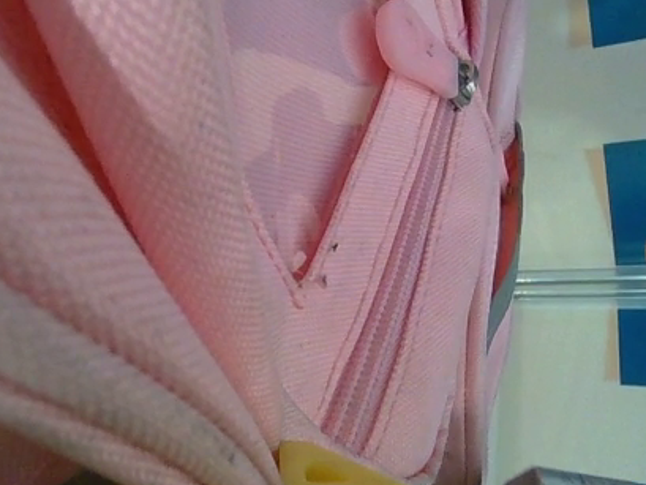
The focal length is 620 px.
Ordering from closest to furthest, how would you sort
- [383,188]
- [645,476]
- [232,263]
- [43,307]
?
[43,307], [232,263], [383,188], [645,476]

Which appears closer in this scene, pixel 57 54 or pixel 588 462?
pixel 57 54

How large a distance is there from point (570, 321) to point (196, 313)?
2.705ft

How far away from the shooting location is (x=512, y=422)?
79.1cm

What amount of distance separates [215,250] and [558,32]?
49.3 centimetres

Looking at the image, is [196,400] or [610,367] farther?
[610,367]

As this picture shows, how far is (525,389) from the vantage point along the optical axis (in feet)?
2.640

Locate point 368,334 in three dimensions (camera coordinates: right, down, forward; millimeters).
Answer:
(10, 21, 141)

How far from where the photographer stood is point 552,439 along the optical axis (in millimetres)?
767

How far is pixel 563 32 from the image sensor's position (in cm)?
49.7

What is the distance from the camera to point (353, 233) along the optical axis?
0.143m

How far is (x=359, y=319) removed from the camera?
0.140 m

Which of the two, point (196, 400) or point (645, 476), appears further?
point (645, 476)

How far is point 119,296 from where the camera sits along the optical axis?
0.058m

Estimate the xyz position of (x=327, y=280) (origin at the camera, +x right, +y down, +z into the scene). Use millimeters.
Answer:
(1, 8, 135)

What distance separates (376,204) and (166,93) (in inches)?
3.57

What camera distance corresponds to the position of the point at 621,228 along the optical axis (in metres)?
0.722

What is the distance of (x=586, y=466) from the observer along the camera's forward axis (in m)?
0.740

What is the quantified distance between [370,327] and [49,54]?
0.098 meters

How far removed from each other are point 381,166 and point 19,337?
11.5cm

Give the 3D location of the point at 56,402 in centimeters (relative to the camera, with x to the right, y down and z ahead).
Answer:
(-2.3, 1.4, 5.1)

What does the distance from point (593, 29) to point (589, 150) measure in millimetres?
153

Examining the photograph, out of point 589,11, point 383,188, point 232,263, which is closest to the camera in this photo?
point 232,263
